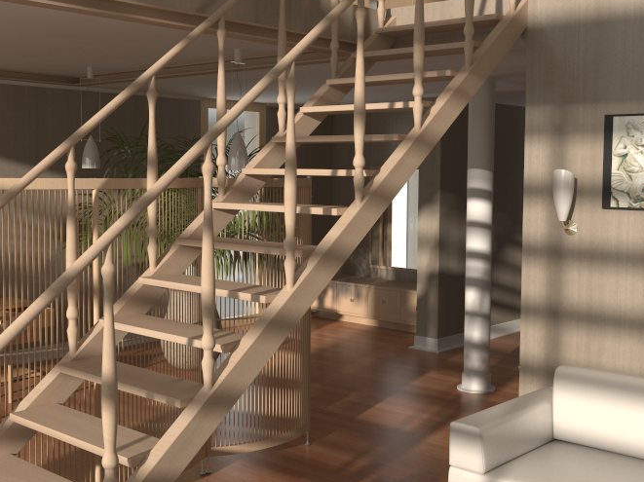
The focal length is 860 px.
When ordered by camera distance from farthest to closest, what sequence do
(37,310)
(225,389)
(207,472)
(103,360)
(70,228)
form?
(207,472), (70,228), (225,389), (103,360), (37,310)

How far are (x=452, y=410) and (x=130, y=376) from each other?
310cm

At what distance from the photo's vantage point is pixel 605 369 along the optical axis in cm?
450

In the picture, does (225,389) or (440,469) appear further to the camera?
(440,469)

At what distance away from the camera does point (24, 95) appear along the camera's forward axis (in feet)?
24.5

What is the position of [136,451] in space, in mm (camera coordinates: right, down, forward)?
(-664, 757, 3168)

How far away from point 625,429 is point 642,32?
6.44ft

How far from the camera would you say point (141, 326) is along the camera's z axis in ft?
12.3

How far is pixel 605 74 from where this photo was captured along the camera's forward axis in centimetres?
440

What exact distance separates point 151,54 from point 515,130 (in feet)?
13.9

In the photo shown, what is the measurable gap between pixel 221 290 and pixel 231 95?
5.14 metres

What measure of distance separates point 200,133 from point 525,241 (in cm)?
482

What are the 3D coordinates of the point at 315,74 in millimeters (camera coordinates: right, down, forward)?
(-49, -1246, 6455)

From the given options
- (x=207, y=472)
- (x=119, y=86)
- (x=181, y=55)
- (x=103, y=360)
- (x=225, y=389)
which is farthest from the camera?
(x=119, y=86)

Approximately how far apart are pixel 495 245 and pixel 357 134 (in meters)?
5.20

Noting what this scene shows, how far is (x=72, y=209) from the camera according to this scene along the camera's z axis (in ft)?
12.6

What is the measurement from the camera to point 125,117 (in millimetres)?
8186

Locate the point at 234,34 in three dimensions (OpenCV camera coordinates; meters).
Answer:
(-0.46, -1.09, 4.58)

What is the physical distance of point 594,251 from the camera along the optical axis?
4.50 m

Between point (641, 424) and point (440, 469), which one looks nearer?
point (641, 424)

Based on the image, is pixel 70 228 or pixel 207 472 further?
pixel 207 472

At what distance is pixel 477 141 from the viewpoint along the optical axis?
645 cm

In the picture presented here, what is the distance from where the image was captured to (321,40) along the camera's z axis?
16.8 ft
